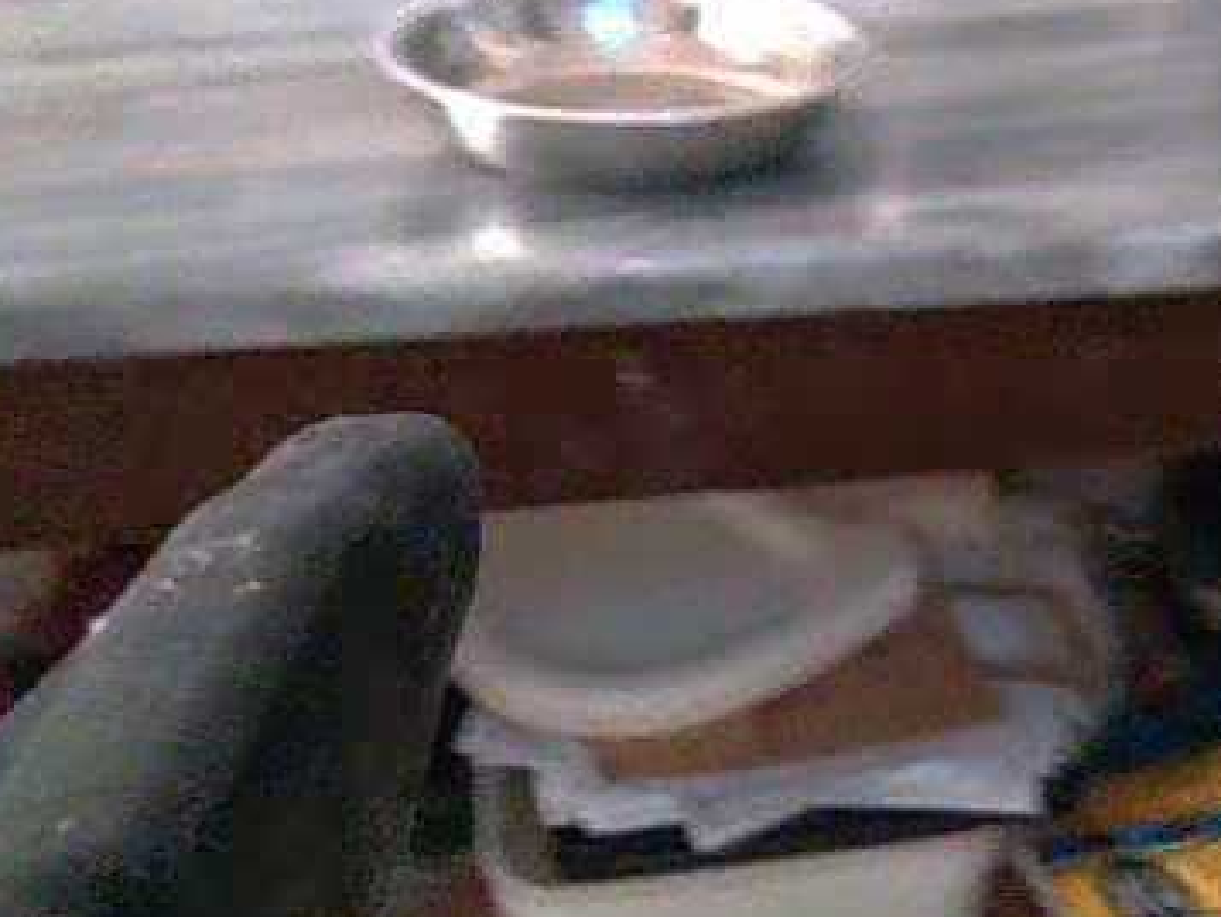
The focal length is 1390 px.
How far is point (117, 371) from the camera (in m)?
0.31
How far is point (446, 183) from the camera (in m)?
0.37
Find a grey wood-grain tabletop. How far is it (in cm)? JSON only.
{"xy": [1123, 145], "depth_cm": 41.1}
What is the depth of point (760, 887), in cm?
80.3
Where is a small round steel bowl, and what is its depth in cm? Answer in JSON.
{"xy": [617, 66], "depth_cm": 43.8}
